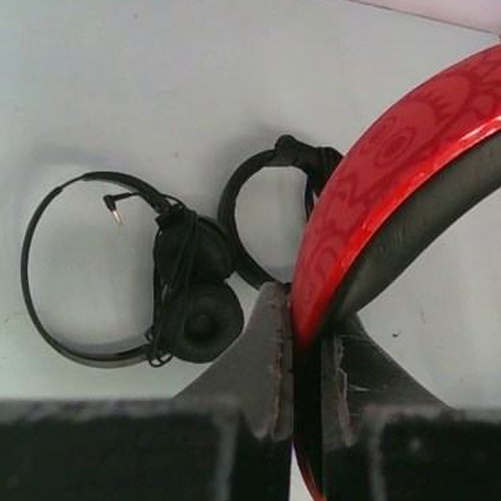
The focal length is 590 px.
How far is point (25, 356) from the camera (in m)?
0.448
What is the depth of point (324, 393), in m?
0.082
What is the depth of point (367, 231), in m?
0.099
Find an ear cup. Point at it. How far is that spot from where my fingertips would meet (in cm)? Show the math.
Where the fingertips would meet: at (310, 297), depth ≈ 14.9 cm
Ear cup: at (201, 324), depth ≈ 47.8 cm
Ahead = object depth - fingertip depth = 47.8 - 14.9 = 32.9 cm
Right of the fingertips ≈ -9.4 cm
Down from the fingertips ≈ 6.2 cm
Total distance = sqrt(ahead^2 + right^2 + down^2) = sqrt(32.9^2 + (-9.4)^2 + 6.2^2) = 34.8 cm
